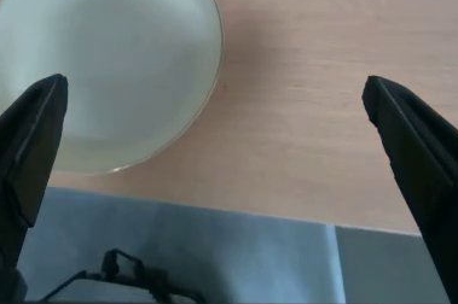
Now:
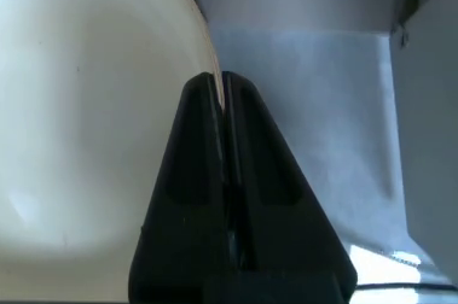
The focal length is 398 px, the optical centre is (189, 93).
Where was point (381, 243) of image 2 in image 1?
out of view
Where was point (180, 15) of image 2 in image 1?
moved
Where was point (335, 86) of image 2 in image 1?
[285, 250]
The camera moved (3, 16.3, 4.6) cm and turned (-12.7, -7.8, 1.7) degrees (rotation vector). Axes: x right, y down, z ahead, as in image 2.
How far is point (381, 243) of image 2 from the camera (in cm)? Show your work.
Match in image 1: out of view, so can't triangulate
Depth by eye ≈ 82.9 cm
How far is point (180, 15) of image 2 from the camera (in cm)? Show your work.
Match in image 1: it moved, so can't triangulate
Depth by eye ≈ 13.8 cm
